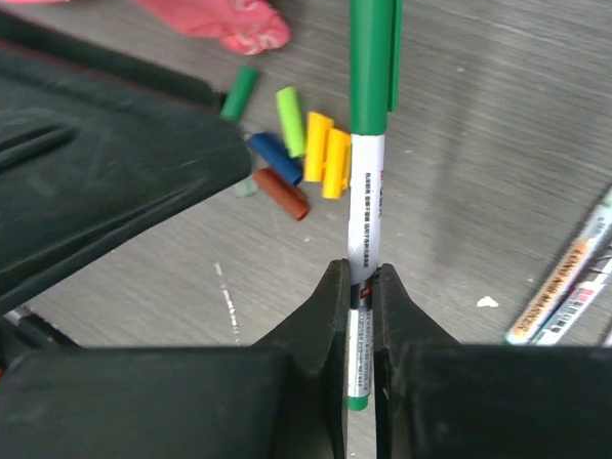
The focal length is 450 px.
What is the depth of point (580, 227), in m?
0.231
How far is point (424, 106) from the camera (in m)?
0.252
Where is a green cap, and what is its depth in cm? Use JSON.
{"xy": [376, 0], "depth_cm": 11.3}
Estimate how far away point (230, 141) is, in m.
0.099
